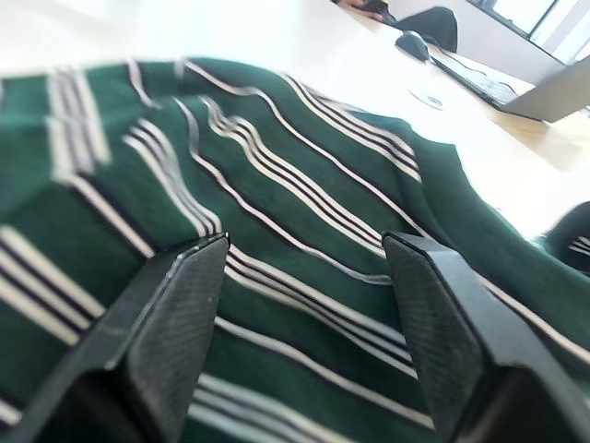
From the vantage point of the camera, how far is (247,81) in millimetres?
147

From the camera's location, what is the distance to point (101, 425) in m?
0.052

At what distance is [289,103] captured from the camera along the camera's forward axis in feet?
0.495

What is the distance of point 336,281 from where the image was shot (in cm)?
10.2

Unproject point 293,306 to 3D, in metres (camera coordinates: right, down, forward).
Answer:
(-0.002, 0.025, 0.094)

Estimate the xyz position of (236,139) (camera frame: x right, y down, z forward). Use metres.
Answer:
(-0.028, -0.043, 0.128)

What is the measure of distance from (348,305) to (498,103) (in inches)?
22.88

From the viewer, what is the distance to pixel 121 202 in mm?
81

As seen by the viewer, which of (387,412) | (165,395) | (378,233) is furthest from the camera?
(378,233)

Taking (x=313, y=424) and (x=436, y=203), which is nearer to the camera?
(x=313, y=424)

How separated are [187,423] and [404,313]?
0.212ft

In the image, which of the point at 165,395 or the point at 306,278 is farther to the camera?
the point at 306,278

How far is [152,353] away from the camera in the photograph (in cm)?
5.7

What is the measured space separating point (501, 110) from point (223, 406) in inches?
24.46

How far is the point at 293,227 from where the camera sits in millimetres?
112

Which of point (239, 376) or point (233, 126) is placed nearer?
point (239, 376)

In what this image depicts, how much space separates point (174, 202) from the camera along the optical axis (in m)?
0.093

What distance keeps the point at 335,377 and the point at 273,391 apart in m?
0.019

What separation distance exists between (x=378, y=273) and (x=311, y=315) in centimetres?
3.2

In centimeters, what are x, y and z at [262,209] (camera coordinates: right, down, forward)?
(-1.5, -0.9, 11.2)

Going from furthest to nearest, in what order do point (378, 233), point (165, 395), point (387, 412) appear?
point (378, 233) > point (387, 412) > point (165, 395)

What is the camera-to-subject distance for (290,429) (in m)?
0.075

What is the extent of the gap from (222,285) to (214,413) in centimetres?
3.5
